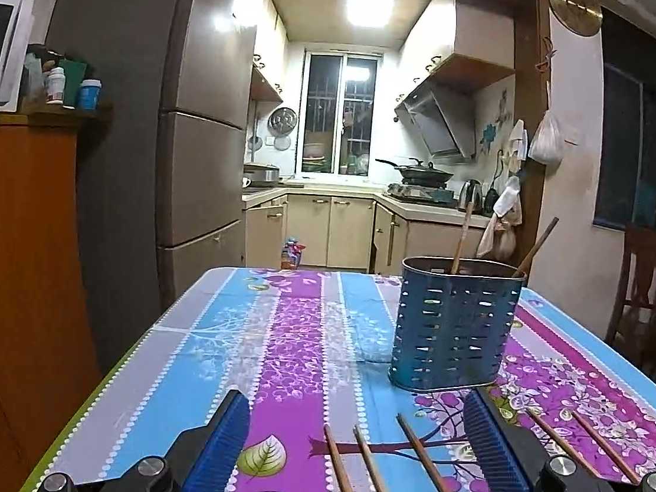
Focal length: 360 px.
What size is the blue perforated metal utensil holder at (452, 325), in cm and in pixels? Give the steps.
Physical size ~ 15.8 cm
Opposite edges: (448, 389), (464, 260)
Apparent size = sqrt((464 - 448)**2 + (389 - 260)**2) = 130 px
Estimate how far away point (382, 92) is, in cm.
333.8
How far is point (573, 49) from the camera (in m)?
1.25
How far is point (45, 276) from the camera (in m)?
0.61
